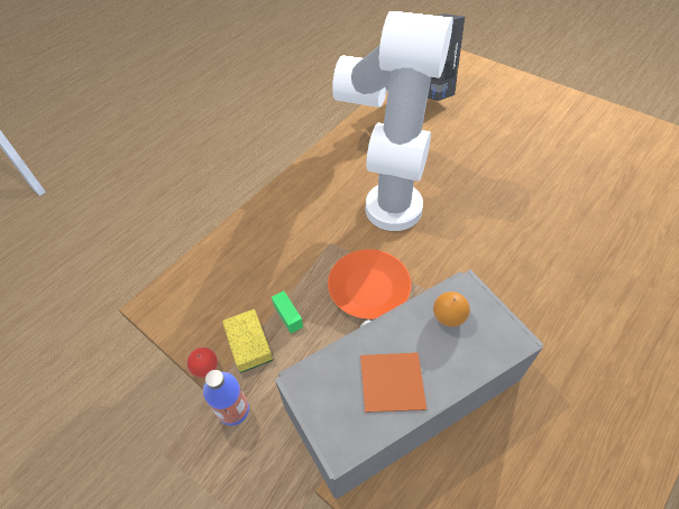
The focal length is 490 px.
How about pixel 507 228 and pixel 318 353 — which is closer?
pixel 318 353

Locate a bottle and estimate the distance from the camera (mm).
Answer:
[226,397], 834 mm

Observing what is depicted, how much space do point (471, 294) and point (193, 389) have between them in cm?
112.9

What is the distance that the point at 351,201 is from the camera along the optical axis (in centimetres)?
126.0

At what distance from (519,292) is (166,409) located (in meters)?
1.197

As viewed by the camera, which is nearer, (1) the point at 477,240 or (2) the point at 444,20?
(2) the point at 444,20

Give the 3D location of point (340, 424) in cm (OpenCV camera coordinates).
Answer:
(0.1, 27.0, 77.9)

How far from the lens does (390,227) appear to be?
1.182 metres

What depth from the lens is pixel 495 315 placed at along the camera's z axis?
0.888 meters

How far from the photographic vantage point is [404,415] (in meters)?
0.786

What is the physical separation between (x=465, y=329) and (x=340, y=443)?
0.294 m

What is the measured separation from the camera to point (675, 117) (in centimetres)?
241.4

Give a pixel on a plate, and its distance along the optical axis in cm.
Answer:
(368,283), 110.4 cm

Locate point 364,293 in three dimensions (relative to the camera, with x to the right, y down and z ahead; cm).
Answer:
(5.4, 8.6, 108.8)

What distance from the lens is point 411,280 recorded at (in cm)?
111.1

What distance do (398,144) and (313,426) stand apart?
0.586 meters

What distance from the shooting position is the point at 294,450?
0.895 metres

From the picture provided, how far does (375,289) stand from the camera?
109.3cm

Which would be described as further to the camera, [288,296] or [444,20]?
[288,296]

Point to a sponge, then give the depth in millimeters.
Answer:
[247,341], 986 millimeters

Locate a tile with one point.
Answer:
(392, 382)
